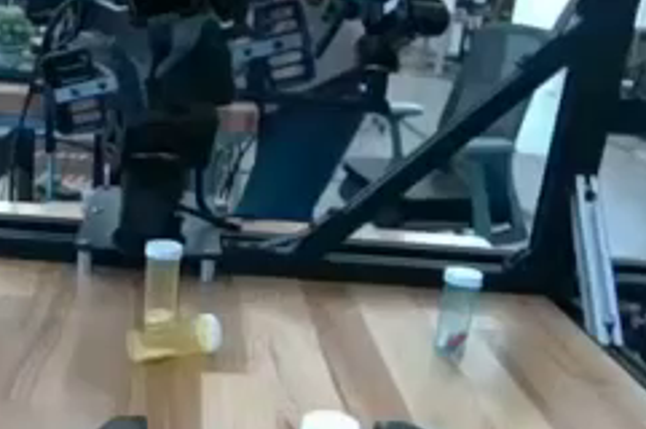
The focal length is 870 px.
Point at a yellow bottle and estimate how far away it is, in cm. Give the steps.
Location: (180, 339)
Opposite edges: (127, 346), (222, 330)
Apparent span = √((222 − 127)² + (346 − 330)²) = 96 px
Real span ≈ 6.5 cm
Depth = focal length × real span / apparent span = 870 × 6.5 / 96 = 58.9 cm
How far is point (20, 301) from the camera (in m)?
0.66
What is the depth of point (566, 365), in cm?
62.7
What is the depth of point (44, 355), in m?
0.57
